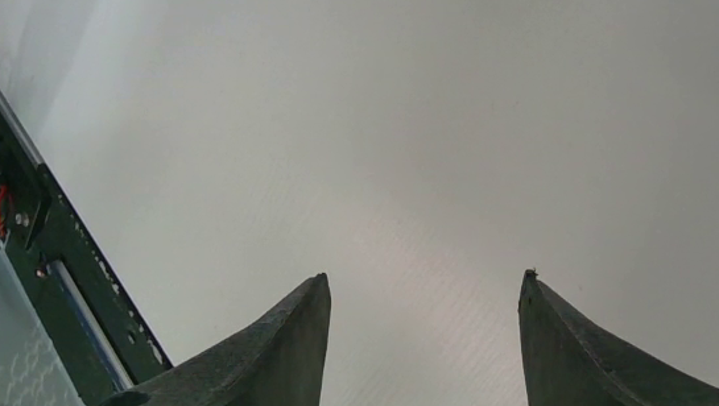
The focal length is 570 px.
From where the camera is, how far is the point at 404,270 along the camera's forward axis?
31.0 cm

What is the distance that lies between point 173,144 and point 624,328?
34.9 cm

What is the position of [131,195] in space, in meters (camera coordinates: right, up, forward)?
(-0.184, 0.005, 0.491)

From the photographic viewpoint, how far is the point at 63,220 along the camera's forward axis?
56.2 cm

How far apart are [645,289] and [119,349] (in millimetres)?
434

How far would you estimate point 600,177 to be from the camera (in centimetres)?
24.0

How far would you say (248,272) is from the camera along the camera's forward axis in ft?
1.29

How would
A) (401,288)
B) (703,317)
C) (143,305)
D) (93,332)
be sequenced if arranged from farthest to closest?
(93,332)
(143,305)
(401,288)
(703,317)

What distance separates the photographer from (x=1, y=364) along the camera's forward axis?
0.65 m

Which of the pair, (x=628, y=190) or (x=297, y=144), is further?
(x=297, y=144)

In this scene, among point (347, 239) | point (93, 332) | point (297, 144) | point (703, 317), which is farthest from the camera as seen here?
point (93, 332)

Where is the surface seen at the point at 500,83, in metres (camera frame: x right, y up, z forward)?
(0.069, 0.058, 0.273)

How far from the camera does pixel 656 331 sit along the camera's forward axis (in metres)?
0.22

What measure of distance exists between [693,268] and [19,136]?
2.074 feet

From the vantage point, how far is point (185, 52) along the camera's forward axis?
1.445 ft

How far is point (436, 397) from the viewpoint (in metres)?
0.30

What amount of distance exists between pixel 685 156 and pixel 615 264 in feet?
0.18

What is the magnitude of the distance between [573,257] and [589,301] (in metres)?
0.02

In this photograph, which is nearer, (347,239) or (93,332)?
(347,239)

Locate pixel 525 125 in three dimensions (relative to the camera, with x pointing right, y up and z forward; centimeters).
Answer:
(7.9, 3.7, 26.4)

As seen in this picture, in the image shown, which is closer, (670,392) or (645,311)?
(670,392)

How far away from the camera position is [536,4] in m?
0.26

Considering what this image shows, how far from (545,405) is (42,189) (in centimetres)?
58.3
